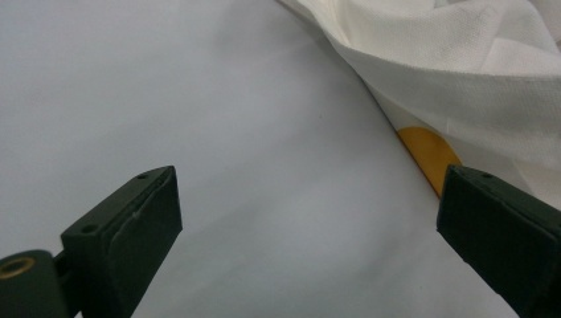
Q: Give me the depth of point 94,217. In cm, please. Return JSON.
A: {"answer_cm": 6.3}
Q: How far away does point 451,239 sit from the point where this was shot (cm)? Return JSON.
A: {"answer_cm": 8.7}
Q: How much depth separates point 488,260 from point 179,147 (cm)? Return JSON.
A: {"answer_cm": 8.6}
